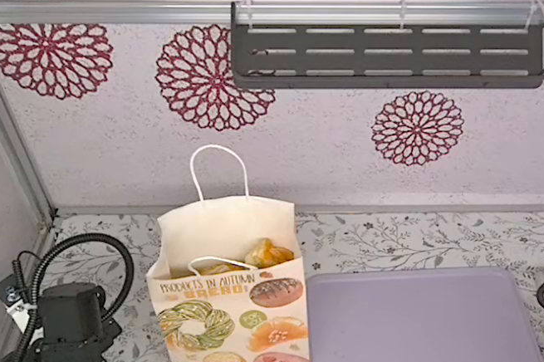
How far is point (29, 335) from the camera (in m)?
0.658
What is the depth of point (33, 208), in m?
1.238
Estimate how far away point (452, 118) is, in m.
1.129
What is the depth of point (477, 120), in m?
1.132
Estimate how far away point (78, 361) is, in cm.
66.5
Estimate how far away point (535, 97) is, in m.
1.101
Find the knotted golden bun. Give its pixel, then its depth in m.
(264, 254), 0.901 m
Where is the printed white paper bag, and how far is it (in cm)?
(229, 291), 83.1 cm
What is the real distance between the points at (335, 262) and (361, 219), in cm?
12.1
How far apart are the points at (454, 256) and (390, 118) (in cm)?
28.6
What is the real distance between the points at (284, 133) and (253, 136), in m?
0.058
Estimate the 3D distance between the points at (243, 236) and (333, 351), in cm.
25.4
